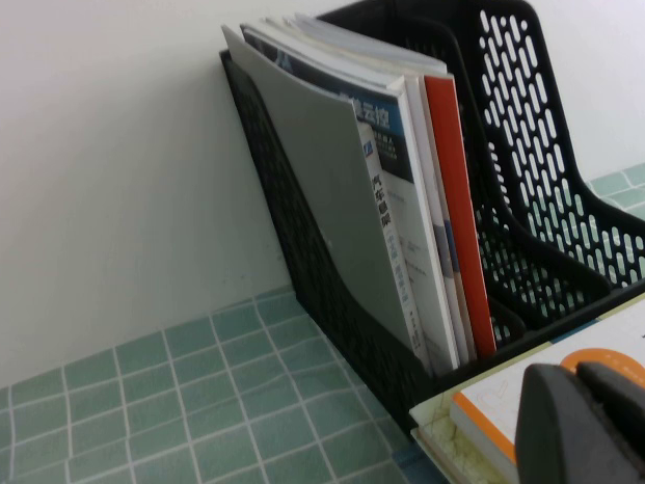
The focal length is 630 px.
<question>Find the depth of the spot at pixel (129, 303). Tell me briefly.</question>
<answer>Somewhere near 0.624 m.</answer>
<question>Need depth of the spot at pixel (87, 463) from the camera. Tell me briefly.</question>
<answer>Estimated at 0.523 m.</answer>
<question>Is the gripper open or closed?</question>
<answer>The gripper looks closed, with its dark fingers close together.</answer>
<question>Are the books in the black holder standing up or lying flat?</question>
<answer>Standing up</answer>
<question>Can you tell if the spot @ (450, 441) is closer to the camera than the black slotted holder @ (533, 150)?</question>
<answer>Yes.</answer>
<question>Can you measure the spot @ (450, 441) to the spot at pixel (129, 303)? Tell me briefly.</question>
<answer>I get 0.371 m.</answer>
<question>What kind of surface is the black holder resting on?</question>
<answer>A green tiled or grid-patterned surface</answer>
